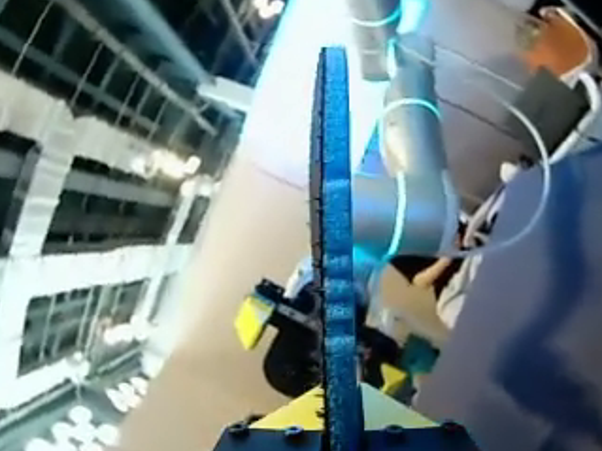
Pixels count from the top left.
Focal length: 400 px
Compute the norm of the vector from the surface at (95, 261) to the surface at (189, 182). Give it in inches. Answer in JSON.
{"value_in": 89.4}
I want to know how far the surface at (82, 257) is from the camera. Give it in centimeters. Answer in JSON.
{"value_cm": 453.3}
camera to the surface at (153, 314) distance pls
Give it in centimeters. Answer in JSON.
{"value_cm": 638.4}
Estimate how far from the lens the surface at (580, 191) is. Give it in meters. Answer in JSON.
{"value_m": 0.591}
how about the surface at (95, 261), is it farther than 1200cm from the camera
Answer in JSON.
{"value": false}
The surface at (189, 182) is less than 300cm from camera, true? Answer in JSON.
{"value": false}
